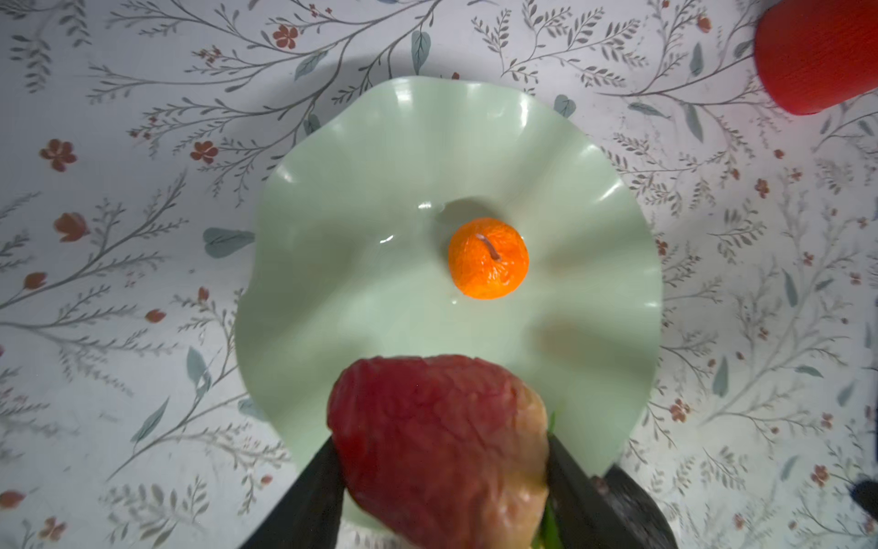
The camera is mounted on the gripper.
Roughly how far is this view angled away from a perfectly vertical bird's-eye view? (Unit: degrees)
12

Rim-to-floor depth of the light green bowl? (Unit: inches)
2.3

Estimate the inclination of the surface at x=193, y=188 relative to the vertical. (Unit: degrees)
90

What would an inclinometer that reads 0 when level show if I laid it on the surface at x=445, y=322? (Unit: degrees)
1

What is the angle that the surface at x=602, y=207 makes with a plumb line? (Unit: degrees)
46

